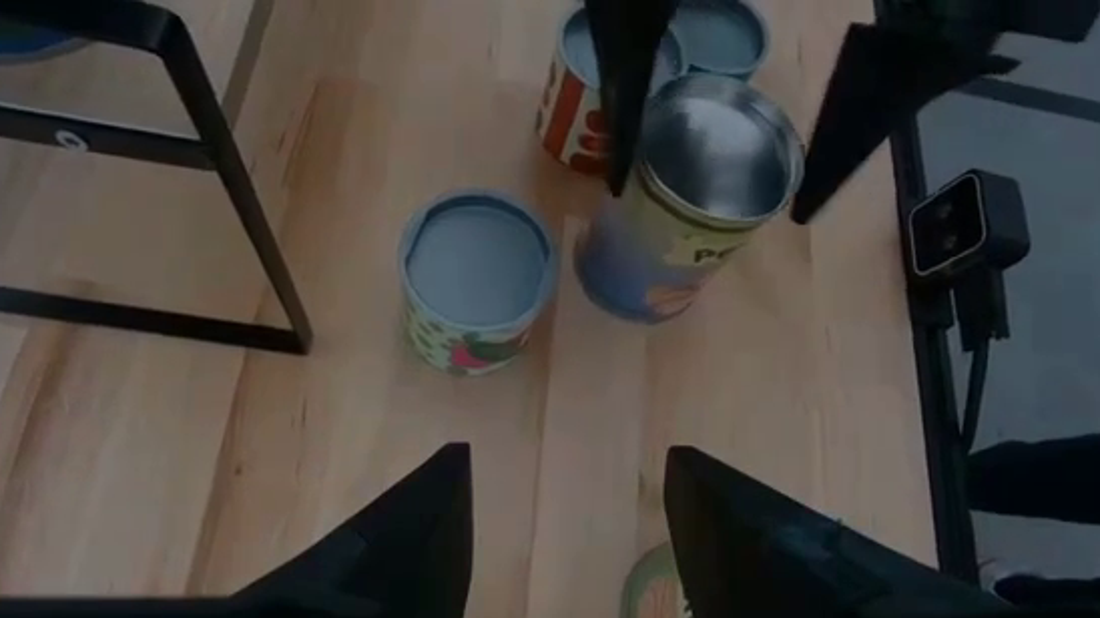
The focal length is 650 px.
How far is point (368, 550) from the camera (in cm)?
6.7
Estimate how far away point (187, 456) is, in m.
0.27
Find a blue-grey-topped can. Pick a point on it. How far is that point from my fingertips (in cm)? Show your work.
Where the fingertips would meet: at (580, 481), depth ≈ 11.0 cm
Blue-grey-topped can: at (478, 251), depth ≈ 26.9 cm
Forward = object depth - fingertip depth = 26.9 - 11.0 = 15.9 cm
Right of the fingertips ≈ -2.7 cm
Down from the fingertips ≈ -6.7 cm
Distance = √(forward² + right² + down²) = √(15.9² + (-2.7)² + (-6.7)²) = 17.5 cm
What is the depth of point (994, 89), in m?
1.64
